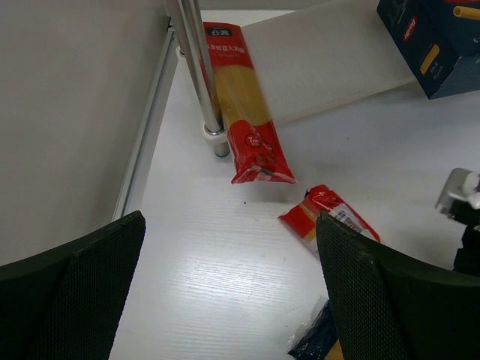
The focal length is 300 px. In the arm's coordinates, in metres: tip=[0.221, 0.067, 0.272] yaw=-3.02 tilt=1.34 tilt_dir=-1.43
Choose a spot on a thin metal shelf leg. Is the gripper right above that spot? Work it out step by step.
Thin metal shelf leg: at (193, 67)
Where the gripper would land: (249, 283)
Error right in the image ~ -0.049 m
Error up in the image ~ 0.185 m
Image right, in the arm's axes = (cos(yaw), sin(yaw)) = (cos(-3.02), sin(-3.02)) = (-0.993, -0.121)
Image up, in the arm's axes = (-sin(yaw), cos(yaw)) = (0.121, -0.993)
Move = error right * image right + error up * image up = -0.049 * (-0.993, -0.121) + 0.185 * (0.121, -0.993) = (0.071, -0.178) m
New position = tip + move = (0.221, 0.067) + (0.071, -0.178) = (0.292, -0.111) m
Length of the move = sqrt(0.071**2 + (-0.178)**2) = 0.192 m
Lined up (within 0.02 m)? 0.192 >= 0.02, so no
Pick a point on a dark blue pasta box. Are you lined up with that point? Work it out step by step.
Dark blue pasta box: at (432, 45)
Where the gripper would land: (249, 283)
Error right in the image ~ 0.244 m
Error up in the image ~ 0.280 m
Image right, in the arm's axes = (cos(yaw), sin(yaw)) = (cos(-3.02), sin(-3.02)) = (-0.993, -0.121)
Image up, in the arm's axes = (-sin(yaw), cos(yaw)) = (0.121, -0.993)
Move = error right * image right + error up * image up = 0.244 * (-0.993, -0.121) + 0.280 * (0.121, -0.993) = (-0.208, -0.308) m
New position = tip + move = (0.221, 0.067) + (-0.208, -0.308) = (0.013, -0.241) m
Length of the move = sqrt((-0.208)**2 + (-0.308)**2) = 0.372 m
Lined up (within 0.02 m)? 0.372 >= 0.02, so no
